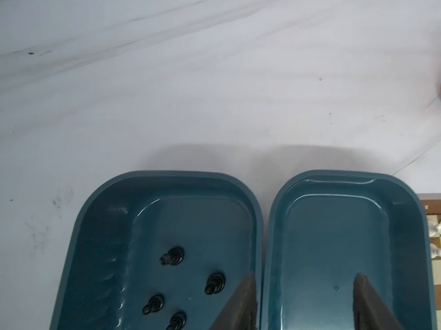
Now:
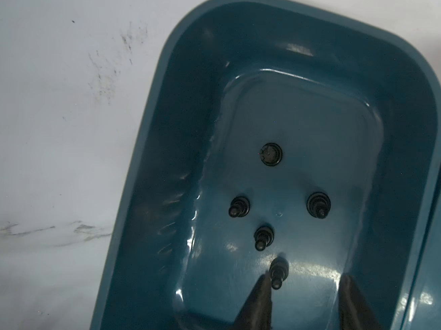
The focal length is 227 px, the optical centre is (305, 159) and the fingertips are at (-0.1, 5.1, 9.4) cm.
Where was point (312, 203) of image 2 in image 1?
[208, 284]
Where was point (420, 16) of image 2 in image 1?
[264, 135]
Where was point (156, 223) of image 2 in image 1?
out of view
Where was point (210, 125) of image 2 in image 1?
[125, 249]
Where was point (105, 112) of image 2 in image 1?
[39, 261]
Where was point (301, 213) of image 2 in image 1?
[204, 293]
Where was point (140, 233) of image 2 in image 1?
out of view
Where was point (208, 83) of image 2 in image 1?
[116, 227]
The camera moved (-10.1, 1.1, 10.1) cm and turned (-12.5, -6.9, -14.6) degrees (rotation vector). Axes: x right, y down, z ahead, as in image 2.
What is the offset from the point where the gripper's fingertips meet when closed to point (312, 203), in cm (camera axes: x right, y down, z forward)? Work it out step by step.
Match in image 1: (208, 284)
Lens distortion: small
Corrected for the turn = (208, 284) rotated by (12.5, 6.9, 14.6) degrees = (226, 201)
Parallax in x = 226 − 312 = -86 px
Pixels from centre = 226 − 305 = -79 px
Depth = (focal length × move right − pixels from centre × move ahead) / parallax = (227 × (-10.1) − (-79) × 10.1) / (-86) = (-2292.7 − (-797.9)) / (-86) = -1494.8 / (-86) = 17.4 cm
Right of the camera ≈ 0.5 cm
Down from the camera ≈ 3.1 cm
From the fingertips = (right, down, depth) − fingertips = (0.5, 3.1, 17.4) − (-0.1, 5.1, 9.4) = (0.6, -2.0, 8.0) cm
Between the fingers? no
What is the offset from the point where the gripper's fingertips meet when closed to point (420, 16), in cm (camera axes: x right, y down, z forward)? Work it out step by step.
Match in image 1: (264, 135)
Lens distortion: small
Corrected for the turn = (264, 135) rotated by (12.5, 6.9, 14.6) degrees = (304, 77)
Parallax in x = 304 − 420 = -116 px
Pixels from centre = 304 − 305 = -1 px
Depth = (focal length × move right − pixels from centre × move ahead) / parallax = (227 × (-10.1) − (-1) × 10.1) / (-116) = (-2292.7 − (-10.1)) / (-116) = -2282.6 / (-116) = 19.7 cm
Right of the camera ≈ 10.0 cm
Down from the camera ≈ -11.7 cm
From the fingertips = (right, down, depth) − fingertips = (10.0, -11.7, 19.7) − (-0.1, 5.1, 9.4) = (10.1, -16.8, 10.3) cm
Between the fingers? no
